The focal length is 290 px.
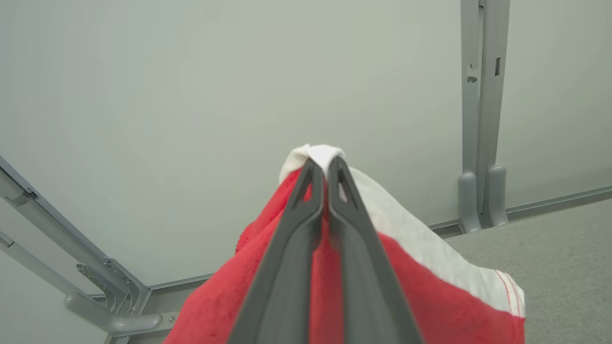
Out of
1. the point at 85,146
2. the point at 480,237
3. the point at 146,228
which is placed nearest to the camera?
the point at 480,237

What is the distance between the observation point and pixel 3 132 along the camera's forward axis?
584 mm

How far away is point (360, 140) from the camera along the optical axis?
1.906 ft

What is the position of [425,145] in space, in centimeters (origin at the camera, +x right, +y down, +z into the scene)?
(25.3, -5.7, 58.7)

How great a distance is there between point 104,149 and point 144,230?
0.809 ft

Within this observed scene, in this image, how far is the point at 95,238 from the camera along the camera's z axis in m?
0.78

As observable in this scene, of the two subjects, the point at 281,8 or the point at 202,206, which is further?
the point at 202,206

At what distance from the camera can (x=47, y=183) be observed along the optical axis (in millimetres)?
667

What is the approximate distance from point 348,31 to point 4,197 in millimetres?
822

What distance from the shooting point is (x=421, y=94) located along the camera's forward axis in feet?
1.70

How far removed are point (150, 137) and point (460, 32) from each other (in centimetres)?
61.3

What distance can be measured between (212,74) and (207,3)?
0.381 feet

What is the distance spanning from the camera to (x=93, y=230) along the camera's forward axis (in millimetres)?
761

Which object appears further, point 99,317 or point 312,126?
point 99,317

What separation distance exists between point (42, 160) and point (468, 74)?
2.941 ft

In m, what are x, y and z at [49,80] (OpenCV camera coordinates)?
(-0.467, -0.167, 0.512)

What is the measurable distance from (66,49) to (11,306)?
565 mm

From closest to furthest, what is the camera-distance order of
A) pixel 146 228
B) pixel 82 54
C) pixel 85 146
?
1. pixel 82 54
2. pixel 85 146
3. pixel 146 228

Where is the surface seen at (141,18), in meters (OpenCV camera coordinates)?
(-0.262, -0.246, 0.443)

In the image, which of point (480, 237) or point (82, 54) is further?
point (82, 54)

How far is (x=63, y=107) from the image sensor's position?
1.798 feet

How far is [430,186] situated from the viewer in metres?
0.65

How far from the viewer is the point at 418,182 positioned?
25.46 inches
